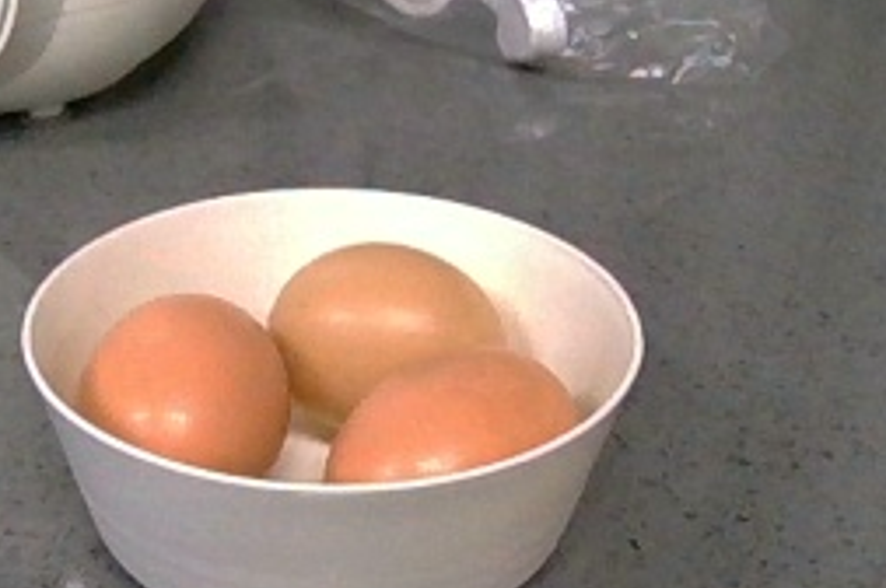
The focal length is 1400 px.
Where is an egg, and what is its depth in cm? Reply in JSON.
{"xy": [187, 383], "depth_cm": 26.4}
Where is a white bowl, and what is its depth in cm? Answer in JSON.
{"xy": [288, 558], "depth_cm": 23.4}
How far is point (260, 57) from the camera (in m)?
0.563
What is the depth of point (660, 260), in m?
0.409
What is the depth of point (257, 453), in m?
0.270
